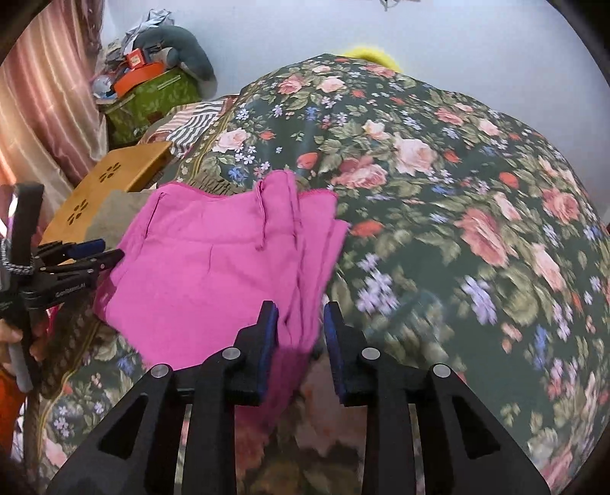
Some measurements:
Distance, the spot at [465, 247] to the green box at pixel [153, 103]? 1379mm.
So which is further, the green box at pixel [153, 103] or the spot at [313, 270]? The green box at pixel [153, 103].
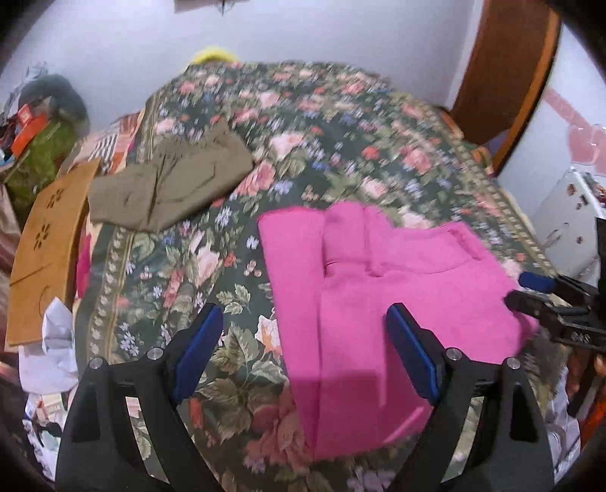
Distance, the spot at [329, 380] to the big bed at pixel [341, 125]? 357mm.
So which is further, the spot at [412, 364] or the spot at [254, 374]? The spot at [254, 374].
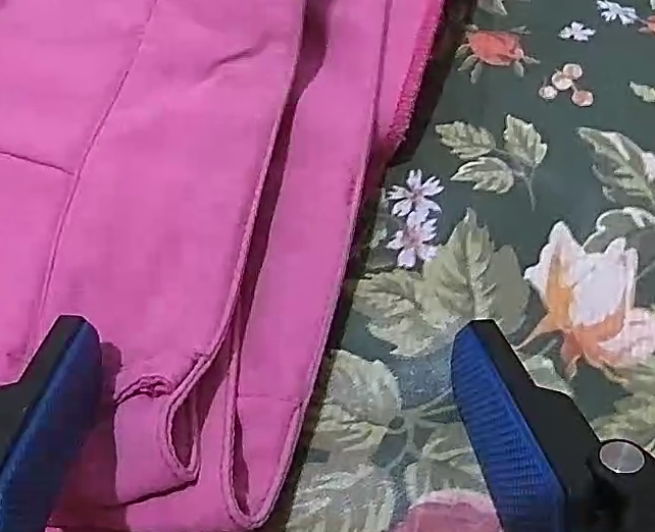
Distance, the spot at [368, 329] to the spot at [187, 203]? 47mm.
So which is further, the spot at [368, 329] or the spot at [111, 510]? The spot at [368, 329].
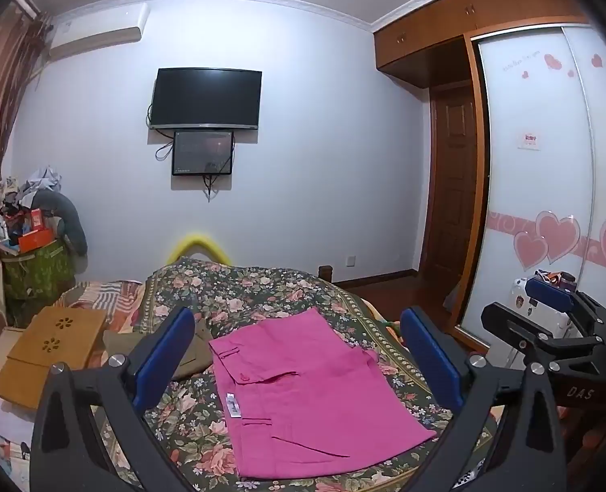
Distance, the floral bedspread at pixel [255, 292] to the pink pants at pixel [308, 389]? 501mm.
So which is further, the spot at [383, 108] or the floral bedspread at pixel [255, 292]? The spot at [383, 108].
